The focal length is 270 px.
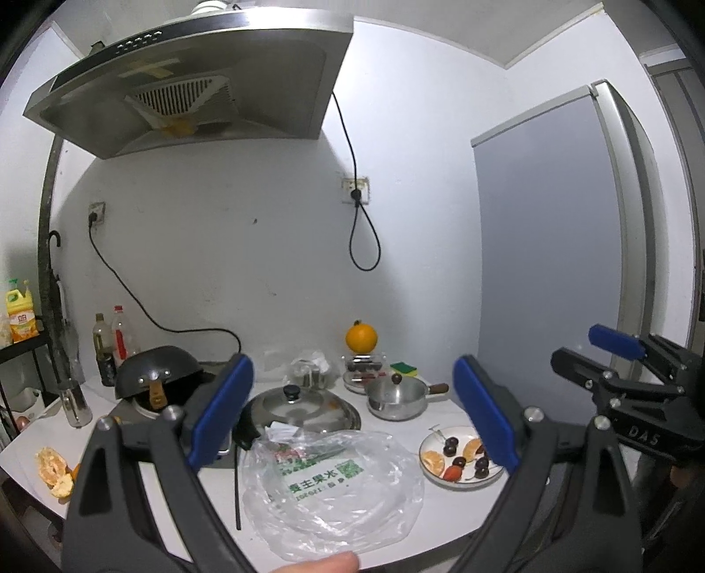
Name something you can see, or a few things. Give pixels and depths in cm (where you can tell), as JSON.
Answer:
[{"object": "steel lid", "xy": [300, 408], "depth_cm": 58.5}, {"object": "crumpled clear plastic bag", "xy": [331, 481]}]

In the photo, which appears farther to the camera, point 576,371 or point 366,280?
point 366,280

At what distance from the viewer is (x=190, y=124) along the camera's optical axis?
586 mm

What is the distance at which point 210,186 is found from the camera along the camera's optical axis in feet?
2.541

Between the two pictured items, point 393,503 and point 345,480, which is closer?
point 393,503

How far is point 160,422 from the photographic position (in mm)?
65

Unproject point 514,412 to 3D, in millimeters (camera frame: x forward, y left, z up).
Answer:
(73, -56, -44)

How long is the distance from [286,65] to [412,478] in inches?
34.17

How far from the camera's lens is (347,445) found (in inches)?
18.56

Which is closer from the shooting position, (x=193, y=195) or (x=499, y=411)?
(x=499, y=411)

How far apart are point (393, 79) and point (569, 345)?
3.725 ft

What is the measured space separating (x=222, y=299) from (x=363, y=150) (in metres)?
0.706

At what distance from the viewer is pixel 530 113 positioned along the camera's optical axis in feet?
1.588

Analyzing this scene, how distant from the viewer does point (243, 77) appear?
0.490 metres

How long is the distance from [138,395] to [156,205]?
0.624 m

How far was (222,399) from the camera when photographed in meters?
0.086

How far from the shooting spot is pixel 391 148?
2.973 ft

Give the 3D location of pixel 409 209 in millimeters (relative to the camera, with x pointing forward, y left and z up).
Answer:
(940, -210, 274)
